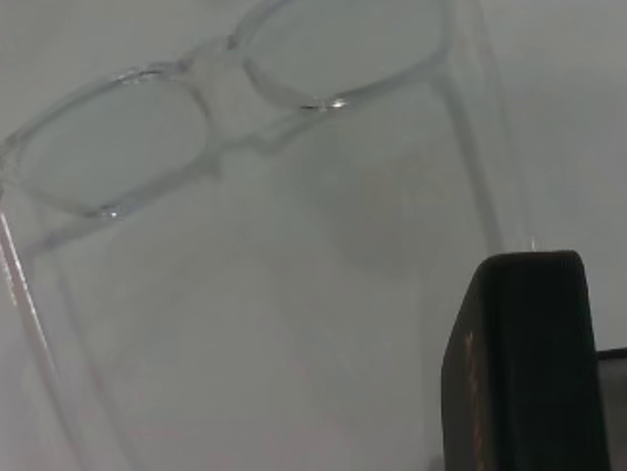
The distance from the camera to pixel 182,251 is 37.7 cm.
The camera is separated from pixel 124,130 by 39.8 cm.
From the lens, pixel 142,233 is about 38.4 cm away.
Pixel 43,76 has a depth from the camera of 41.4 cm.
By my estimate, pixel 14,94 is 41.6 cm from the camera.
The picture puts pixel 196,154 at a depth of 38.8 cm.
The depth of pixel 37,334 is 38.0 cm.
